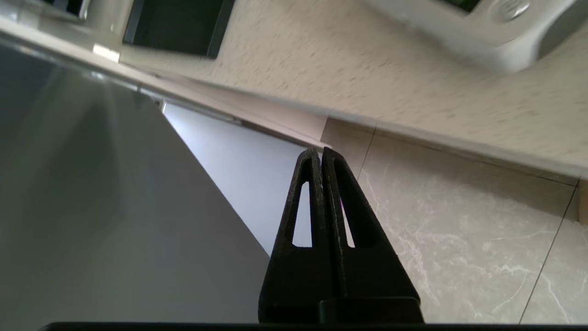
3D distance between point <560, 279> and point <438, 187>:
38.7 cm
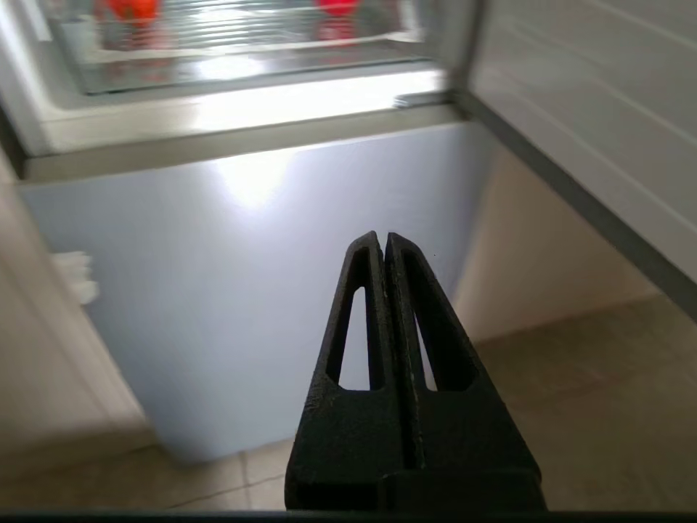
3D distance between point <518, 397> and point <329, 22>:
98.9 cm
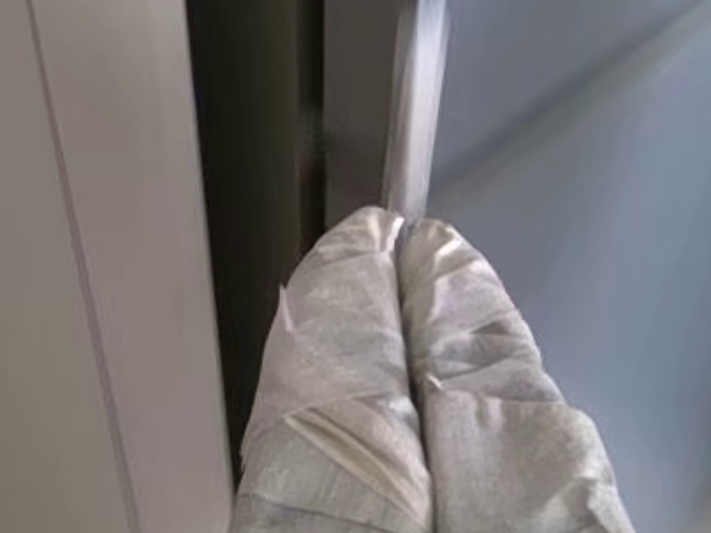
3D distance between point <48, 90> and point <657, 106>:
34.4 cm
